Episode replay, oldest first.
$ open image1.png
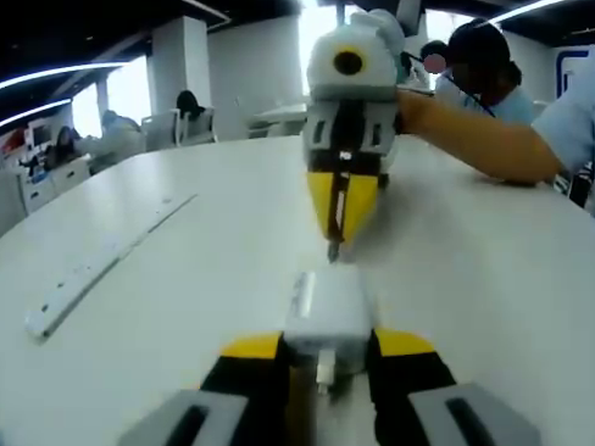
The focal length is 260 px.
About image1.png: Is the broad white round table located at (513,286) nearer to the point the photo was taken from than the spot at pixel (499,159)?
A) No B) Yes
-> B
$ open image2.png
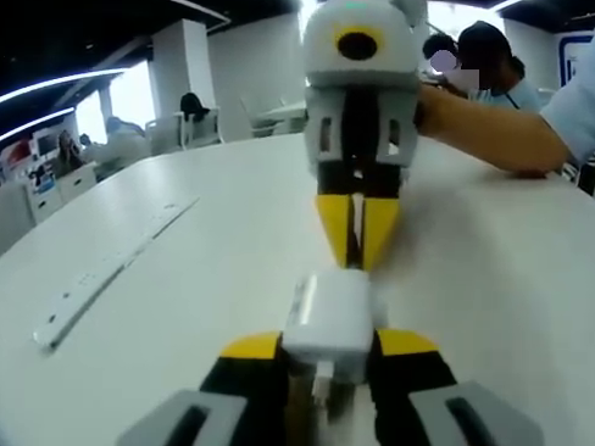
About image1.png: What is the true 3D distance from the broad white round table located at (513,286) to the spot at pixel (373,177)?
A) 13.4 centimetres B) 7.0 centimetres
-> A
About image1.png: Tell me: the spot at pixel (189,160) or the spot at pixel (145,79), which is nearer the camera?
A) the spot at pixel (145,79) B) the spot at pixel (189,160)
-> B
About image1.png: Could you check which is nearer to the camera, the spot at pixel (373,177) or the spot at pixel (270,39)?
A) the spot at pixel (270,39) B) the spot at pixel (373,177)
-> B
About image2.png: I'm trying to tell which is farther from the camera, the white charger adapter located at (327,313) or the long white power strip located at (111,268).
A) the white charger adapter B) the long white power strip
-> B
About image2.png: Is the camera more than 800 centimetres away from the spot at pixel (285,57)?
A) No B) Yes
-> A
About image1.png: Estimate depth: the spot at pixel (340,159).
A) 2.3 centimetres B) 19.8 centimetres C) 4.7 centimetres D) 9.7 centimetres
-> B
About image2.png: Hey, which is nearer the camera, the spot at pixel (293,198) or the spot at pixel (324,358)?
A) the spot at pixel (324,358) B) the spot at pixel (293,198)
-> A
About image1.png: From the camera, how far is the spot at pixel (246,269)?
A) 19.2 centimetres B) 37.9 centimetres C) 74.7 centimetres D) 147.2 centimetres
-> A
